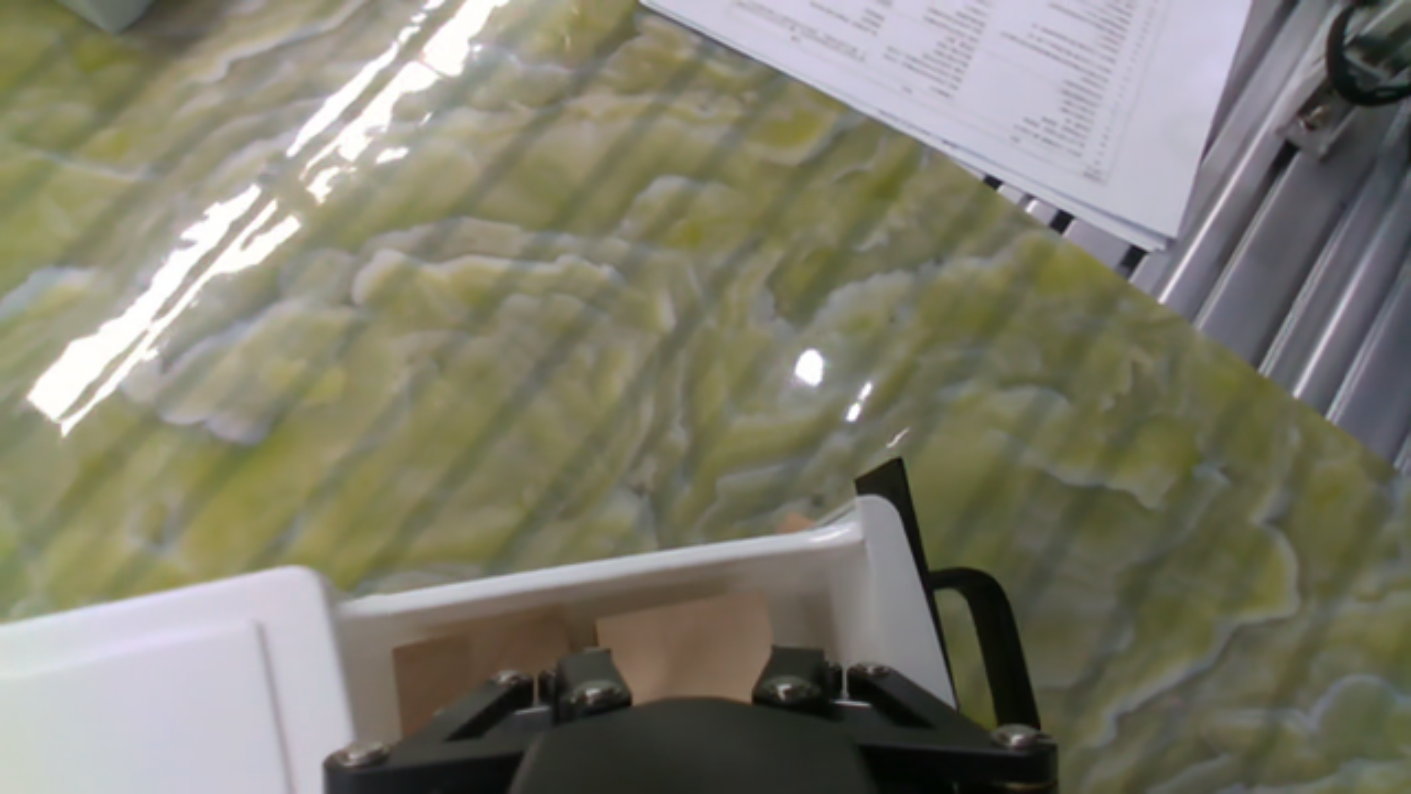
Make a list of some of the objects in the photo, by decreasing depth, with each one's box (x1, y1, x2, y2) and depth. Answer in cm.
brown cardboard piece: [597, 593, 772, 704], 28.3 cm
brown cardboard piece: [392, 613, 571, 737], 27.1 cm
white plastic box: [0, 496, 955, 794], 22.2 cm

